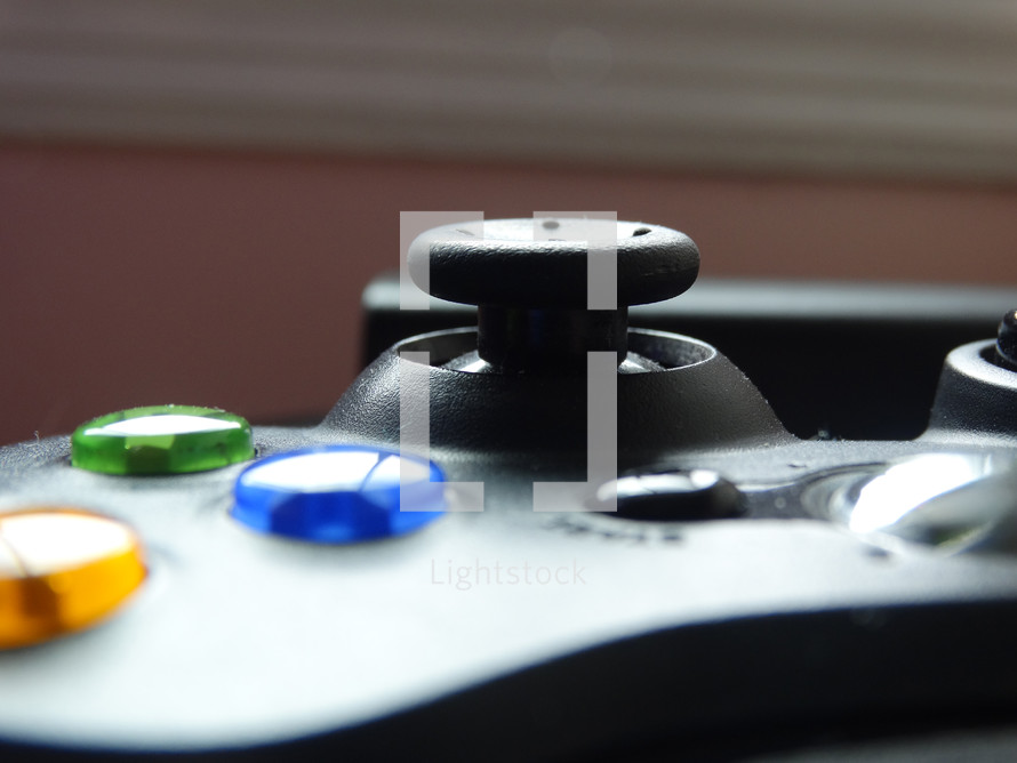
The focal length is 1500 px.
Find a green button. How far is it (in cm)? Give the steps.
Pixel: (162, 440)
Opposite edges: (71, 444), (249, 435)
Apparent size = sqrt((249 - 71)^2 + (444 - 435)^2) = 178 px
Real size ≈ 1.1 cm
Depth = focal length * real size / apparent size = 1500 * 1.1 / 178 = 9.3 cm
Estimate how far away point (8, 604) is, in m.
0.072
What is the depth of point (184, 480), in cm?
9.0
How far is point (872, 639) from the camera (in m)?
0.075
